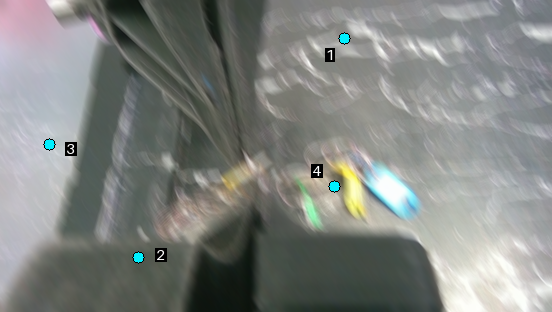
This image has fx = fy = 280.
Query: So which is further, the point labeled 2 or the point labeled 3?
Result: the point labeled 3
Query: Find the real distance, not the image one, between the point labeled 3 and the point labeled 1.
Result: approx. 0.353m
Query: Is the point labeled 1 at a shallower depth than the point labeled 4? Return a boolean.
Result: false
